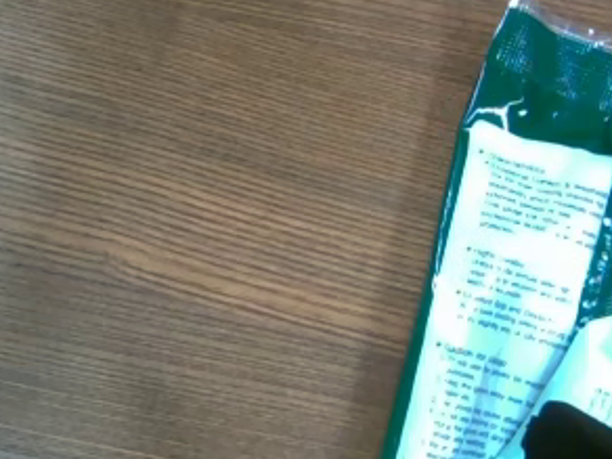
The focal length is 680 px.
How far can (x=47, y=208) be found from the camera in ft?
0.744

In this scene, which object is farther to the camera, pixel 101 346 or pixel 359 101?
pixel 359 101

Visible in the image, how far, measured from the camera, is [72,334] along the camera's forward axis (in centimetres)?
22.7

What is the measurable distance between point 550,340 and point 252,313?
100mm

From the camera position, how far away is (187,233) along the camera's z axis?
23.7 cm

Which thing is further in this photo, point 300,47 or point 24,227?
point 300,47

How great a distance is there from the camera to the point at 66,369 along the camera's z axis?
226 millimetres

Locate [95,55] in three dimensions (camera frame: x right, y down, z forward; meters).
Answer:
(-0.075, -0.062, 0.233)

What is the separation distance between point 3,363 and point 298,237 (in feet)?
0.368

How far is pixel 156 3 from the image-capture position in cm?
23.9

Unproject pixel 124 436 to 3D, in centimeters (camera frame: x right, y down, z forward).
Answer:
(-6.3, 7.2, 23.0)

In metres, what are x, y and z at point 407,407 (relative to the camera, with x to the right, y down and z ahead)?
(0.032, 0.059, 0.237)

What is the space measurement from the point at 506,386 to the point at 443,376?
0.071 feet

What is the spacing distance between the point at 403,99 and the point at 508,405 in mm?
111

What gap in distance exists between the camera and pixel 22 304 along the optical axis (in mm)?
224

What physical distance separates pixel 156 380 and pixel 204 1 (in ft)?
0.448

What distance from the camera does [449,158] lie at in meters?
0.259

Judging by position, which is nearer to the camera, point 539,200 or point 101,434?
point 101,434

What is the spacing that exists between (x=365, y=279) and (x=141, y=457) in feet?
0.328

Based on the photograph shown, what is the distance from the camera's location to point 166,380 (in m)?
0.234

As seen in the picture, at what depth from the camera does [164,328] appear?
0.234 meters
